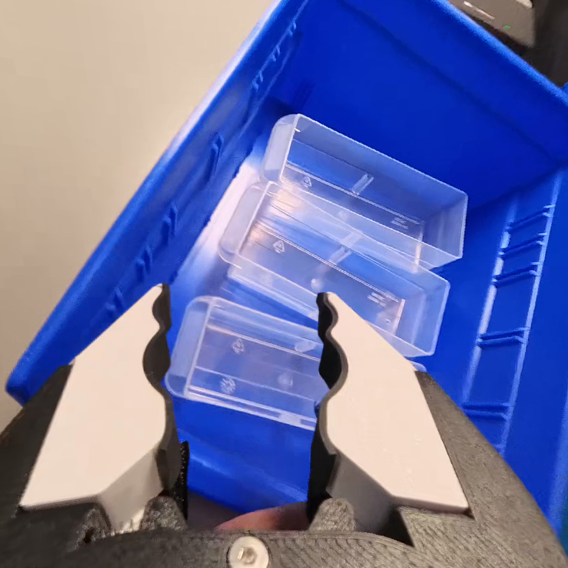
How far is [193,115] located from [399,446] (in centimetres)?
13.7

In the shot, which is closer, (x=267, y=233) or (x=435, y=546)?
(x=435, y=546)

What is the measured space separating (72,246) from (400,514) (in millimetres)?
221

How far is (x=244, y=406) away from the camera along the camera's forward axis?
20.0 centimetres

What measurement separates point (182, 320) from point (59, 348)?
0.106 m

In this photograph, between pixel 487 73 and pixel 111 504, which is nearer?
pixel 111 504

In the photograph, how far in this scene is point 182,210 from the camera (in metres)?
0.170

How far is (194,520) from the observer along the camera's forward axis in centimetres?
18.0

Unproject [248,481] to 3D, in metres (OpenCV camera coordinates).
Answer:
(-0.018, 0.096, 0.154)

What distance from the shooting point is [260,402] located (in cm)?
20.7

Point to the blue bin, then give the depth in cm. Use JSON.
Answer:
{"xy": [414, 64], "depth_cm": 25.2}

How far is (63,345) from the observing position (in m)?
0.108

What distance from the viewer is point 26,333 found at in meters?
0.179

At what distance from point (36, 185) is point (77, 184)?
0.91 inches

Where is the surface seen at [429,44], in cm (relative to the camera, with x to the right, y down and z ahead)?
(8.6, -14.5, 24.1)

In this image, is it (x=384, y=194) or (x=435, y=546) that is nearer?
(x=435, y=546)

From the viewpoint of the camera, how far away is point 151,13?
27.9 cm

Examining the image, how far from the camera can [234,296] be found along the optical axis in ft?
0.758
